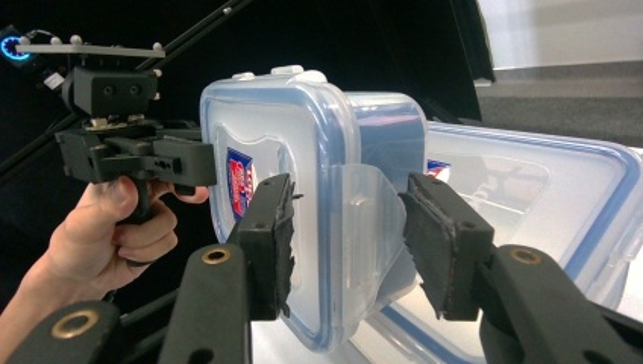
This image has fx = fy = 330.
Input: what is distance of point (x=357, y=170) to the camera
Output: 96 mm
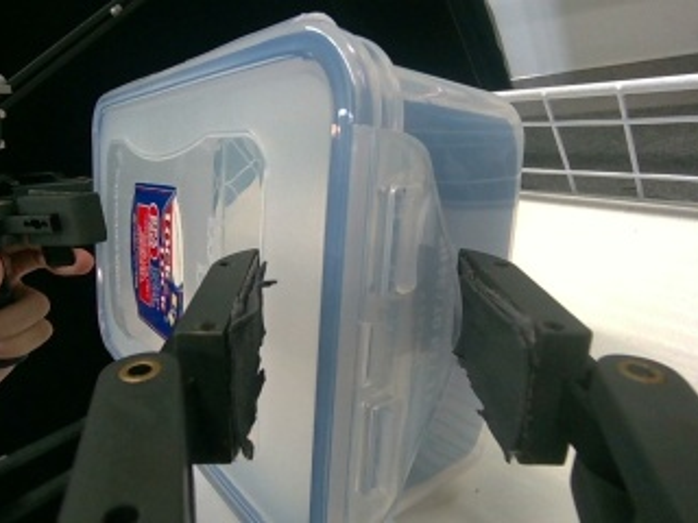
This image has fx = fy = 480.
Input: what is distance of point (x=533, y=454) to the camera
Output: 77 mm
